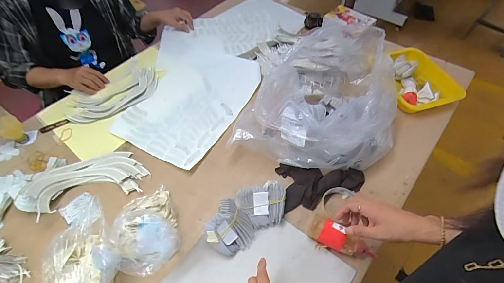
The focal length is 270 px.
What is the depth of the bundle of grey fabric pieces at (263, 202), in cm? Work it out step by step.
Edge pixels: (235, 203), (285, 203)
Real span ~ 11.2 cm
Span in the image = 285 - 235 = 50 px
Distance from the camera = focal length * real span / span in the image = 270 * 11.2 / 50 = 60.5 cm
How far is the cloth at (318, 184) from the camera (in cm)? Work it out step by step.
Edge pixels: (285, 188), (365, 176)
Real span ~ 19.5 cm
Span in the image = sqrt((365 - 285)**2 + (188 - 176)**2) = 81 px
Distance from the camera = focal length * real span / span in the image = 270 * 19.5 / 81 = 65.0 cm
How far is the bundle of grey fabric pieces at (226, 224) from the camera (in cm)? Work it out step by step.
Edge pixels: (229, 198), (229, 256)
Real span ~ 12.5 cm
Span in the image = 256 - 198 = 58 px
Distance from the camera = focal length * real span / span in the image = 270 * 12.5 / 58 = 58.2 cm
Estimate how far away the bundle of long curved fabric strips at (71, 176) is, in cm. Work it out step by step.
Edge pixels: (13, 204), (144, 167)
Real span ~ 33.1 cm
Span in the image = sqrt((144 - 13)**2 + (204 - 167)**2) = 136 px
Distance from the camera = focal length * real span / span in the image = 270 * 33.1 / 136 = 65.7 cm
